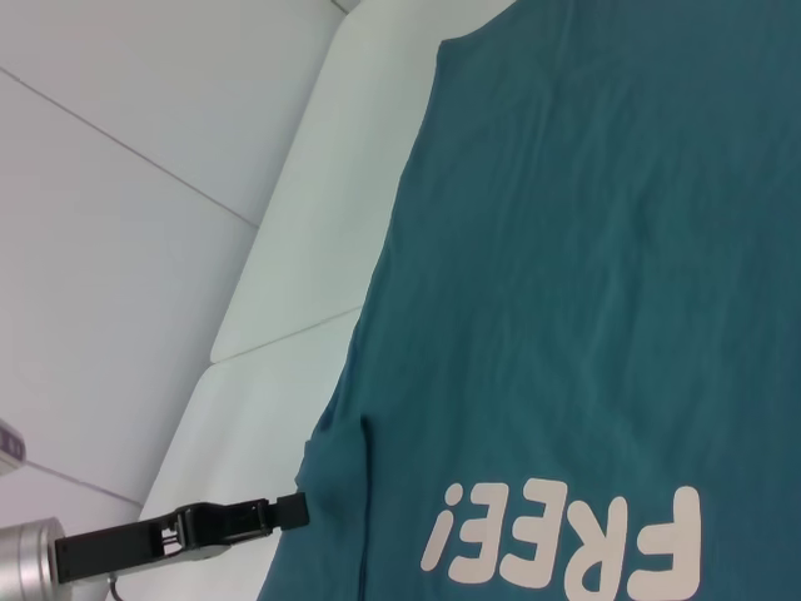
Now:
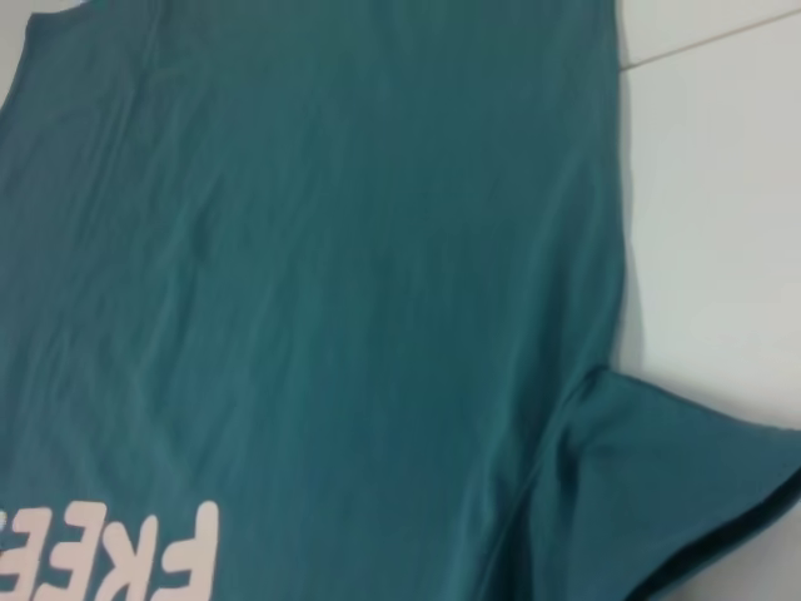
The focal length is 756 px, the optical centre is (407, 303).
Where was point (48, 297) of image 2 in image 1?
[483, 290]
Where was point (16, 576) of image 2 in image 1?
[480, 545]
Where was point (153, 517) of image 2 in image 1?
[621, 499]
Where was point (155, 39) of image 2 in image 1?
[568, 42]
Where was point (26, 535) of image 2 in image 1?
[486, 507]
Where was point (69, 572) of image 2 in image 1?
[534, 545]
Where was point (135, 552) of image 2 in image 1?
[605, 532]
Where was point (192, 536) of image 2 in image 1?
[670, 520]
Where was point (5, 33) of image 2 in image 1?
[415, 64]
